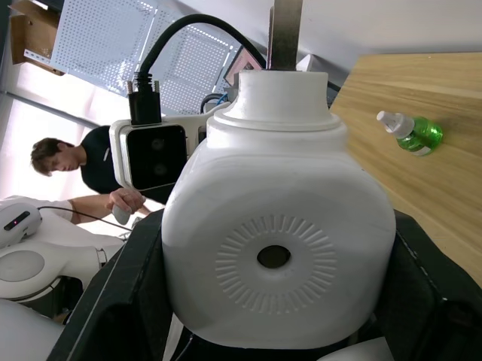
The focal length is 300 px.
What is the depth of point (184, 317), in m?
0.08
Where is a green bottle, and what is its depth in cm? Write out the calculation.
Pixel: (419, 135)
Edges: (378, 114), (437, 145)
Span in pixels = sqrt((437 - 378)**2 + (145 - 114)**2) = 67 px
Physical span ~ 8.3 cm
Distance = focal length * physical span / span in pixels = 300 * 8.3 / 67 = 37.2 cm
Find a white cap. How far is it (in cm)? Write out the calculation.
Pixel: (399, 124)
Edges: (377, 114), (411, 131)
Span in pixels = sqrt((411 - 377)**2 + (131 - 114)**2) = 38 px
Physical span ~ 4.7 cm
Distance = focal length * physical span / span in pixels = 300 * 4.7 / 38 = 37.1 cm
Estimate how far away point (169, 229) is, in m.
0.07
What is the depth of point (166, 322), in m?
0.07
